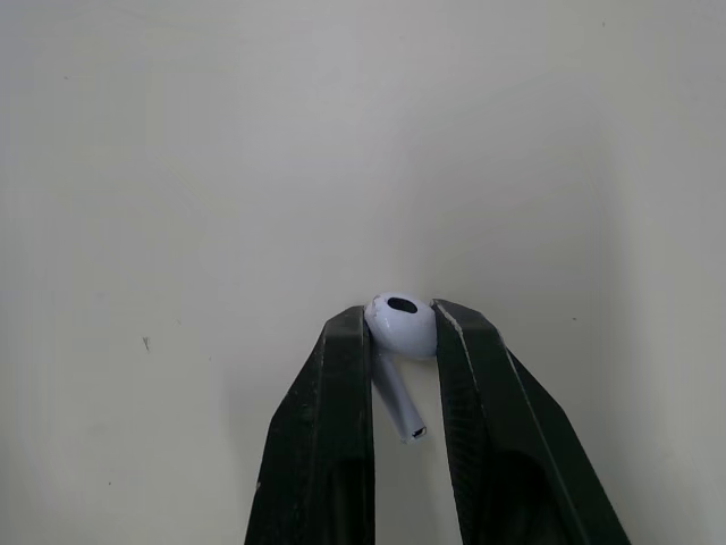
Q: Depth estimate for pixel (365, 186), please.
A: 103 mm
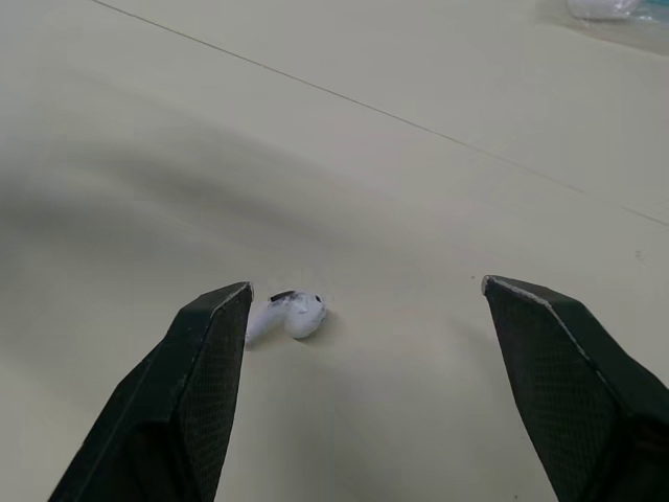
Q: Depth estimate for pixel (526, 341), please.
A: 80 mm
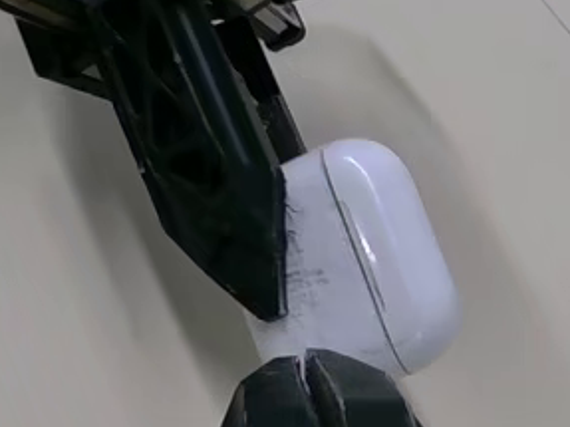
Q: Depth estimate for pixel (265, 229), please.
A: 148 mm
